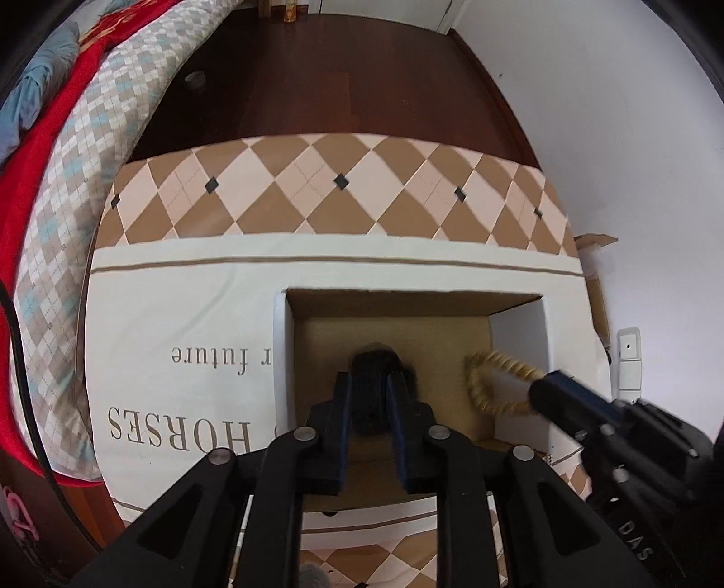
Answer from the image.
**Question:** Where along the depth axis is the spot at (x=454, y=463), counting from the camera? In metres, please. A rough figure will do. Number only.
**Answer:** 0.07

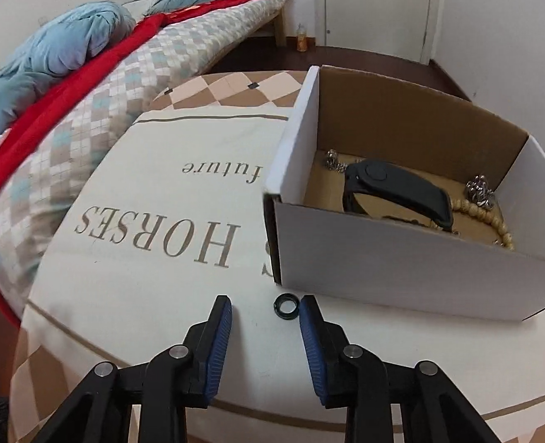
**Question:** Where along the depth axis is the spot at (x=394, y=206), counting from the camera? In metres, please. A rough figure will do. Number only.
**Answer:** 0.10

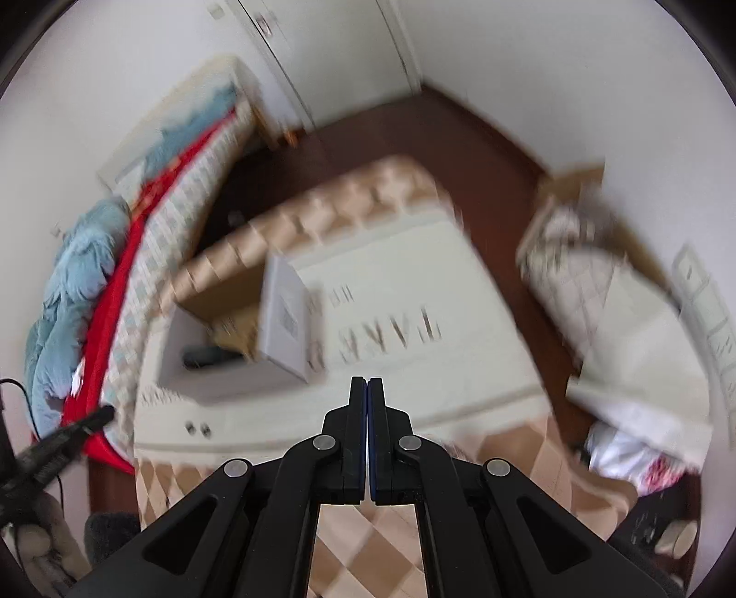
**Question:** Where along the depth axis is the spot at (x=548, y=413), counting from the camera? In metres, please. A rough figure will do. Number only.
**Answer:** 0.18

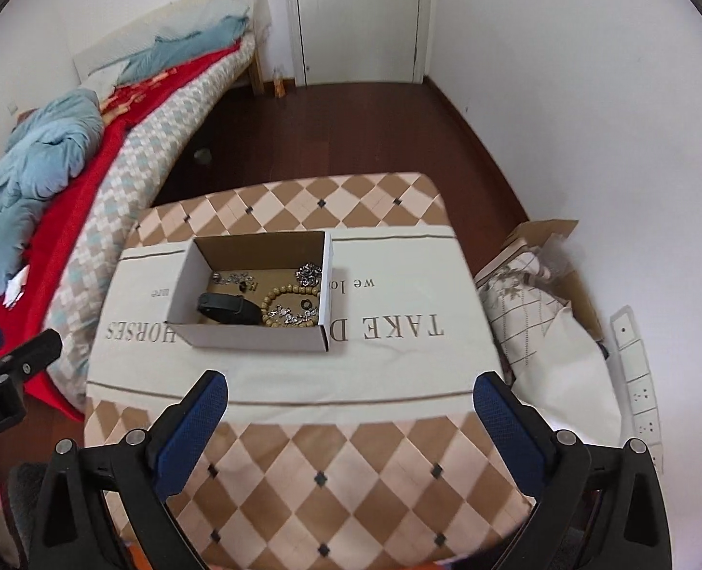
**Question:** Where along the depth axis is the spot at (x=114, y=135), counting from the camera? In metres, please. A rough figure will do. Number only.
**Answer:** 0.56

